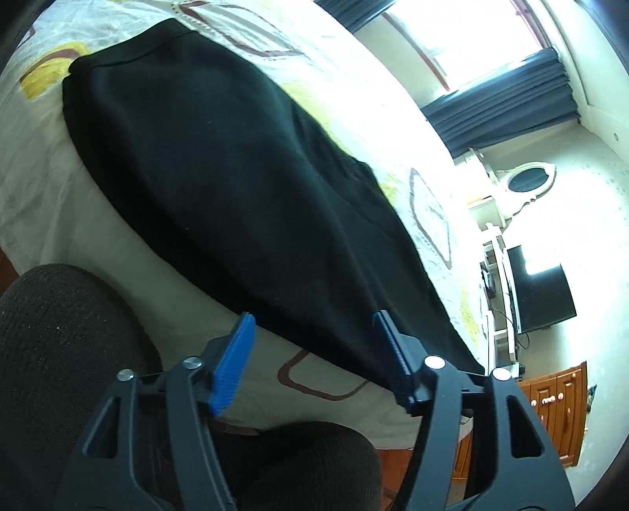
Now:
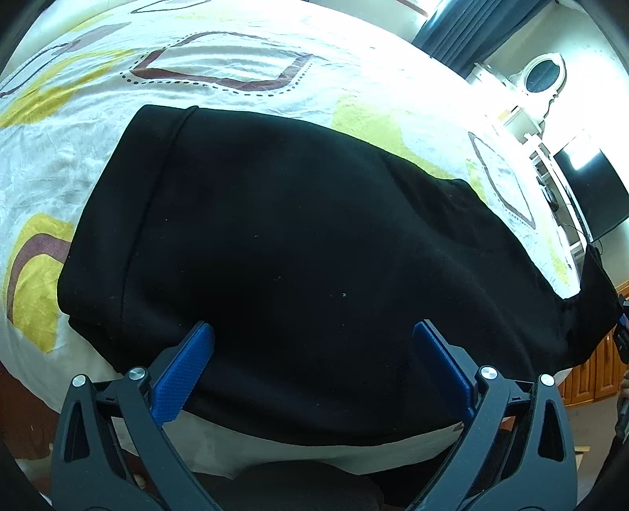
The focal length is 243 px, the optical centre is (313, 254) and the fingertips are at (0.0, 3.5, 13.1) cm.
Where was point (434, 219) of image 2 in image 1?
[315, 159]
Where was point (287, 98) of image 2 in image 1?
[259, 61]
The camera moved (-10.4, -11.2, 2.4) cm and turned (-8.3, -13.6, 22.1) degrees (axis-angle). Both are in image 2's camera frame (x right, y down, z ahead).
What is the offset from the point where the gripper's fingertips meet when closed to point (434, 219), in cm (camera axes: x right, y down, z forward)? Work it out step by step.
In image 1: (315, 159)
Lens distortion: significant, but it mostly cancels in the depth
Corrected for the turn = (315, 159) rotated by (8.3, 13.6, -22.1) degrees = (328, 110)
Shift in y = 110 - 219 = -109 px
Pixels from centre = 110 - 254 = -144 px
Depth = (focal length * move down - pixels from centre * move ahead) / shift = (243 * (-11.2) - (-144) * 2.4) / (-109) = (-2721.6 - (-345.6)) / (-109) = -2376 / (-109) = 21.8 cm
Right of the camera: about 12.0 cm
Down from the camera: about -3.5 cm
From the fingertips = (right, down, depth) - fingertips = (12.0, -3.5, 21.8) - (0.0, 3.5, 13.1) = (12.0, -7.0, 8.7) cm
Would the fingertips close on that exact spot? no
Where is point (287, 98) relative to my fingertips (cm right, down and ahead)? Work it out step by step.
In image 1: (259, 61)
Lens distortion: too large to triangulate
Estimated depth: about 22.9 cm
Right of the camera: about -2.9 cm
Down from the camera: about -17.4 cm
From the fingertips = (right, down, depth) - fingertips = (-2.9, -17.4, 22.9) - (0.0, 3.5, 13.1) = (-2.9, -20.9, 9.8) cm
Would the fingertips close on that exact spot? no
